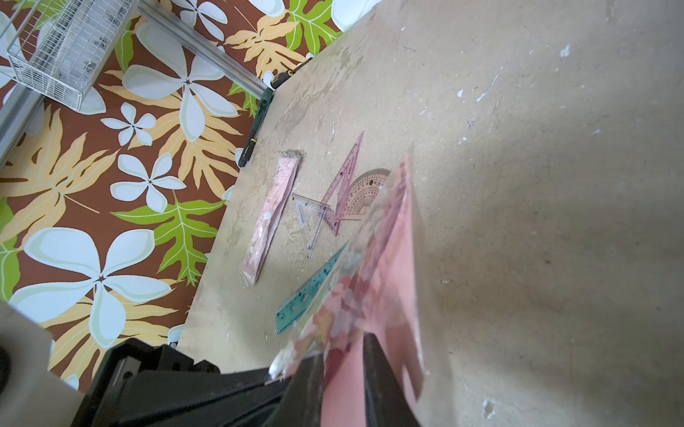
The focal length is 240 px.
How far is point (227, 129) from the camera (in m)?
0.72
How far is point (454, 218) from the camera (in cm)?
18.7
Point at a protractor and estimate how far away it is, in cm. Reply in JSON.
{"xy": [364, 189], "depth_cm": 27.5}
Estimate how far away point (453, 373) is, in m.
0.16
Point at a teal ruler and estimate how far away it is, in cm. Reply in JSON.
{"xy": [295, 306], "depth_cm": 29.9}
